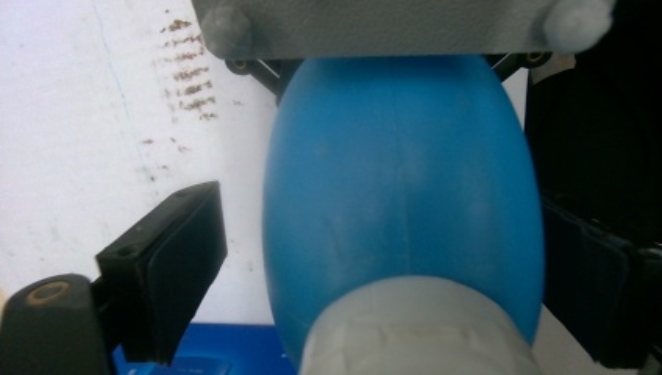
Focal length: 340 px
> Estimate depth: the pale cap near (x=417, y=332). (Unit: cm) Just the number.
4.8
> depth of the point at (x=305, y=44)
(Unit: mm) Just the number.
63
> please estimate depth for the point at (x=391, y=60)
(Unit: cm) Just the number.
6.7
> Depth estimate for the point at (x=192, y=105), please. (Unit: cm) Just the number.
26.1
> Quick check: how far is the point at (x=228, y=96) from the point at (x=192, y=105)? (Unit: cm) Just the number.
3.1
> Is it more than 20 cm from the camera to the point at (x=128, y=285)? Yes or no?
No.
